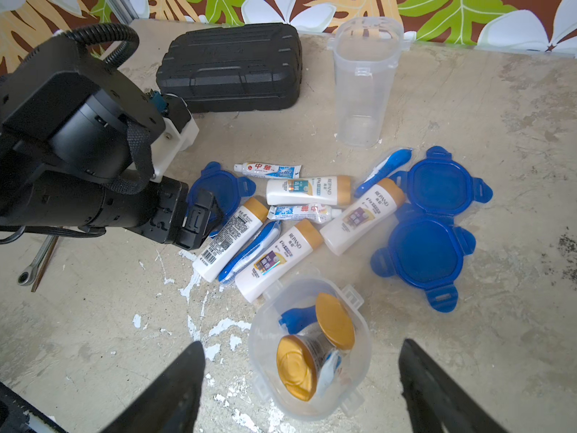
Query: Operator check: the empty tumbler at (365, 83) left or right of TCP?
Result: right
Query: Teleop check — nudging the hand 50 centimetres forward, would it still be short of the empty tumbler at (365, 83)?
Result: no
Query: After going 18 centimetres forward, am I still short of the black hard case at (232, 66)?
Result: yes
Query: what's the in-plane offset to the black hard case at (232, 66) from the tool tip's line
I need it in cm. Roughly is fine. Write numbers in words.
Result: eleven centimetres to the left and eleven centimetres up
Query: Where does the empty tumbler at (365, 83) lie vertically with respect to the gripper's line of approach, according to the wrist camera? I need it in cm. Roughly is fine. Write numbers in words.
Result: nine centimetres up
